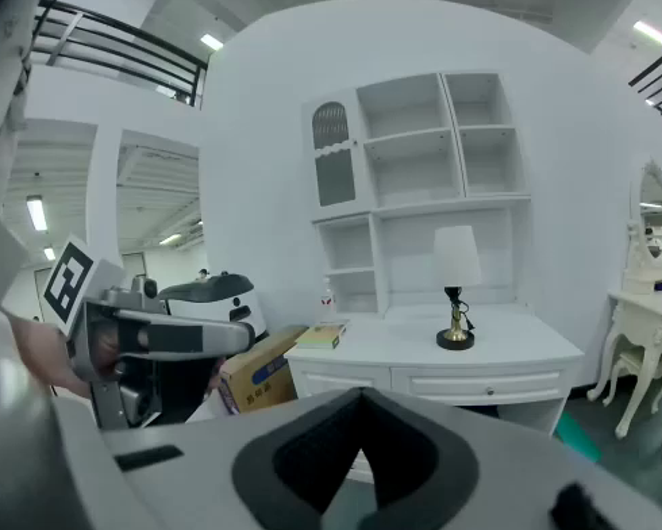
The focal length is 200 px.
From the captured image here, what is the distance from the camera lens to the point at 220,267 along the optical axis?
69.41 inches

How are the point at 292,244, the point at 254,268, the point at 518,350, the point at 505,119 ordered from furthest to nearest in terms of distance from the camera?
the point at 254,268
the point at 292,244
the point at 505,119
the point at 518,350

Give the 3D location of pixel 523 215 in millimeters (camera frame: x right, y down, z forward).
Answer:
(867, -255, 691)

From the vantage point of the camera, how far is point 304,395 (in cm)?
73.2

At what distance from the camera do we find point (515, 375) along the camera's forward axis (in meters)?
0.394

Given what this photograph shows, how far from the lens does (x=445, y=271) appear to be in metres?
0.546

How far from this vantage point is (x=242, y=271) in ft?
5.349

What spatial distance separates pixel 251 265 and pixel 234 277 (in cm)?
34.5

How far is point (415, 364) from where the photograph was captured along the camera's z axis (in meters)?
0.526

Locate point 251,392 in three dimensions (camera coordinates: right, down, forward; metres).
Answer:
(-0.393, 0.593, 0.846)

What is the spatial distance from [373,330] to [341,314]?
0.288 m

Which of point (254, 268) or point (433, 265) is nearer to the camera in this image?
point (433, 265)

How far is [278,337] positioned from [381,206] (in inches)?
38.02

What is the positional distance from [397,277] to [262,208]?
3.506ft

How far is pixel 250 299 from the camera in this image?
1.309 meters

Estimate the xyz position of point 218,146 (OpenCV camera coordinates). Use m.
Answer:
(-1.046, -1.087, 1.682)

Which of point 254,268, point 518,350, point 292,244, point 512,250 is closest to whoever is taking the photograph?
point 518,350

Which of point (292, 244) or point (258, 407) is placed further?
point (292, 244)

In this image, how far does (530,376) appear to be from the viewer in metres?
0.372

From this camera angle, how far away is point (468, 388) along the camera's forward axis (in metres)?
0.458

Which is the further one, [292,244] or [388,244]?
[292,244]

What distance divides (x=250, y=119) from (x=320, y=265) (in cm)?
141.7

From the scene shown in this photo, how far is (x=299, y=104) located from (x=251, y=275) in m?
1.299
